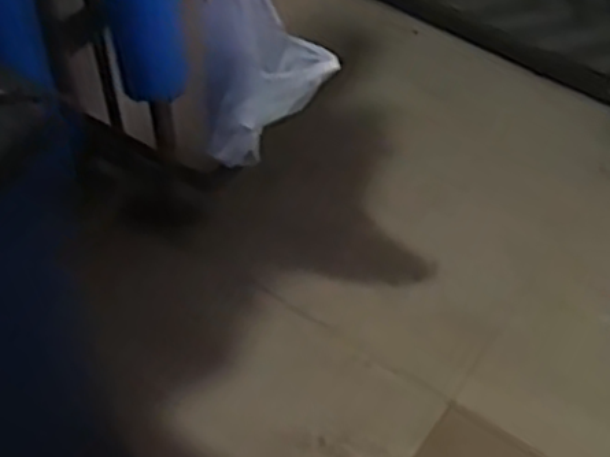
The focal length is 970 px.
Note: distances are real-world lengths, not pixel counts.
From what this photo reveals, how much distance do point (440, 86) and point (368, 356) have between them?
782 millimetres

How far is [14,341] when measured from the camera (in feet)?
5.940

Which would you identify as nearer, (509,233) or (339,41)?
(509,233)

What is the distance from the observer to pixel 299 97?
132.7 cm

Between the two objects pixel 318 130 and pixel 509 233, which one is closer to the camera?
pixel 509 233

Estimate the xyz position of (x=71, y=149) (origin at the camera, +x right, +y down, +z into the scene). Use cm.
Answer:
(-39.8, -13.6, 167.1)

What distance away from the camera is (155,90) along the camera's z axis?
1.472 metres

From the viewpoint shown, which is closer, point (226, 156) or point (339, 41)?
point (226, 156)

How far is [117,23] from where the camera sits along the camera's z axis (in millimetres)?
1412

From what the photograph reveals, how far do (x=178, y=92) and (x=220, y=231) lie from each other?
1.642 feet

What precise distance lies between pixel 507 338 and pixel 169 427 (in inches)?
22.08

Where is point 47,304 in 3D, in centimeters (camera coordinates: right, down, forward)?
(-46.9, 13.6, 181.5)

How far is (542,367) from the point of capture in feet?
5.240

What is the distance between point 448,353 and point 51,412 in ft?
2.635

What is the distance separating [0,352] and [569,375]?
3.272ft

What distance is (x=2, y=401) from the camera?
1858 millimetres

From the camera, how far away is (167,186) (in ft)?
5.891

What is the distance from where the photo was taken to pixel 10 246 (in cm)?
169.5

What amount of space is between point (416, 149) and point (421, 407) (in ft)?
2.110

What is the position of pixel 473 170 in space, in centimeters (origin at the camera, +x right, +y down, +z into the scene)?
(36.0, -12.5, 206.8)

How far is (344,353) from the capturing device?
5.301 feet
